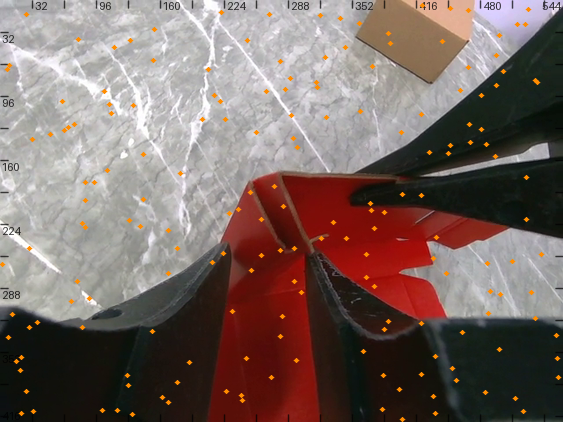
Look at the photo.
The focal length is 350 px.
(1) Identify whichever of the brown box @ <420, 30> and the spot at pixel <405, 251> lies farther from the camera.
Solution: brown box @ <420, 30>
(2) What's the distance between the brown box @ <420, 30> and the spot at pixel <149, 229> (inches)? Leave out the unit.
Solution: 11.8
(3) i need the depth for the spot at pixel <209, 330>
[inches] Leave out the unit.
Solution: 4.1
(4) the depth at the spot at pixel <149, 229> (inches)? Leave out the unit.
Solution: 7.4
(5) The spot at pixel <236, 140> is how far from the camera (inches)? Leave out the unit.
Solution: 9.3
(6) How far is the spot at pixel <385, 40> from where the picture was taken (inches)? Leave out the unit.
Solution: 13.3
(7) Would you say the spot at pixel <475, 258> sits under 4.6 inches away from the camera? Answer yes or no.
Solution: No
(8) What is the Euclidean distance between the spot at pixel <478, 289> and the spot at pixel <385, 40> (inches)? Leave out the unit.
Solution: 9.7
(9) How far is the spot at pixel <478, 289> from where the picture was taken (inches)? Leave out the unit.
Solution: 9.8
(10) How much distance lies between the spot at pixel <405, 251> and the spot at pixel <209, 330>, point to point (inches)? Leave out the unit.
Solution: 6.5
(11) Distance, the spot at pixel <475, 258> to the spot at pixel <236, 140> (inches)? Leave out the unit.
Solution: 7.9
